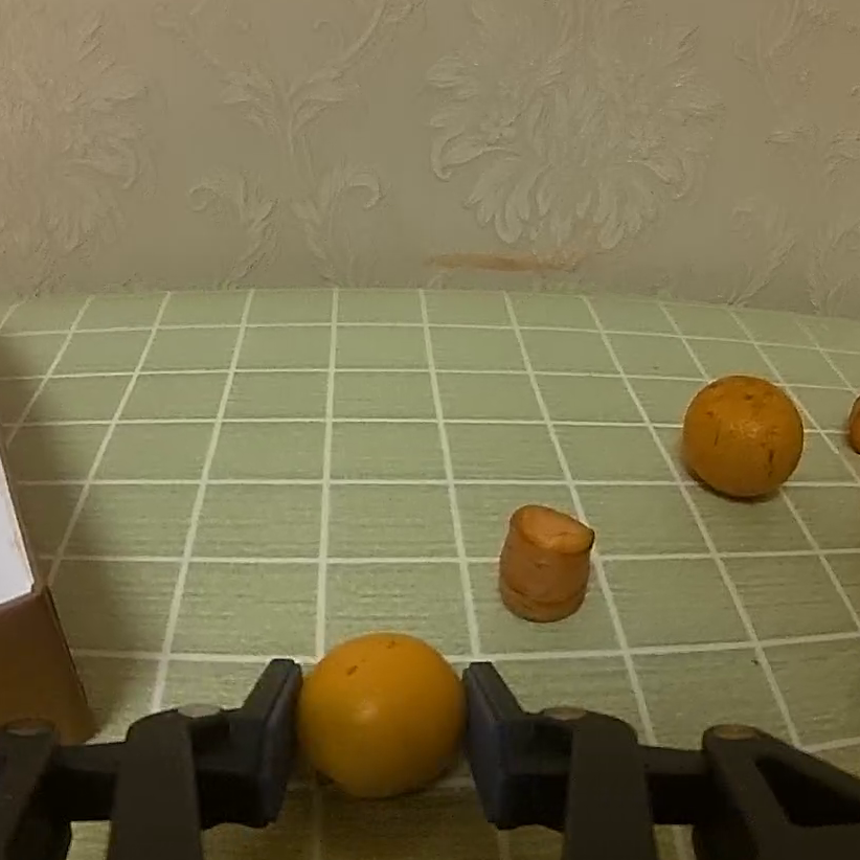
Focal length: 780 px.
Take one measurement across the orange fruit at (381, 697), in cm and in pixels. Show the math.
Real span ~ 3.1 cm
Opposite edges: (381, 632), (381, 798)
Apparent span = 798 - 632 = 166 px
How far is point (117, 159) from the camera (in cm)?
32.9
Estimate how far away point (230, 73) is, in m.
0.309
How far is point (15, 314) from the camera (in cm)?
33.0
